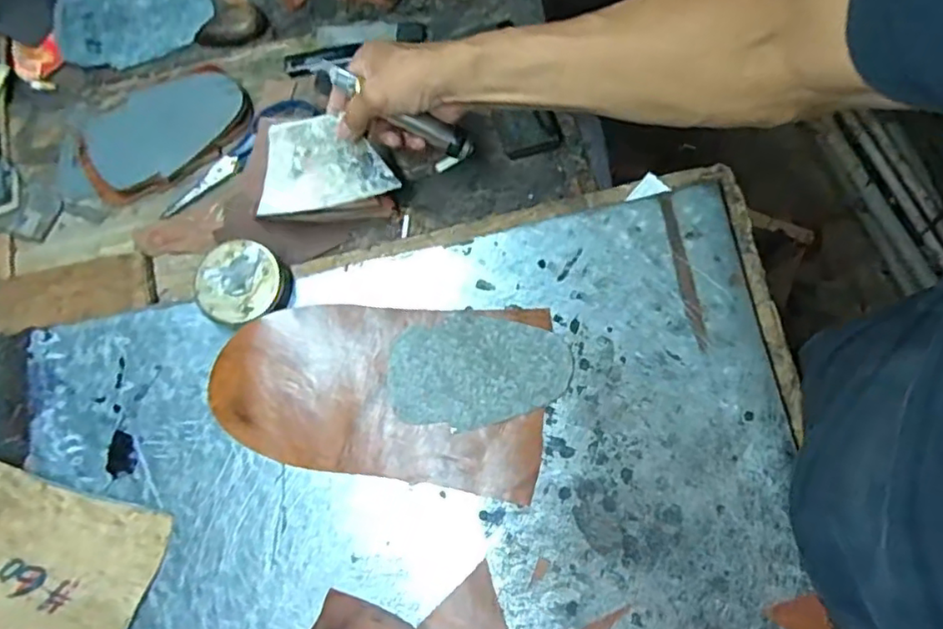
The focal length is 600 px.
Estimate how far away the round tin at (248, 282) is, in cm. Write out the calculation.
Edges: (194, 282), (292, 282)
Physical size ≈ 8.6 cm
Size in pixels = 292 - 194 = 98 px
Distance = focal length × physical size / size in pixels = 600 × 8.6 / 98 = 52.7 cm
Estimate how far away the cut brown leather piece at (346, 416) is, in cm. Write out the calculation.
Edges: (211, 368), (542, 425)
Physical size ≈ 28.2 cm
Size in pixels = √((542 - 211)² + (425 - 368)²) = 336 px
Distance = focal length × physical size / size in pixels = 600 × 28.2 / 336 = 50.4 cm
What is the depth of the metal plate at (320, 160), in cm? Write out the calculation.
Edges: (263, 182), (401, 182)
Physical size ≈ 12.1 cm
Size in pixels = 401 - 263 = 138 px
Distance = focal length × physical size / size in pixels = 600 × 12.1 / 138 = 52.6 cm
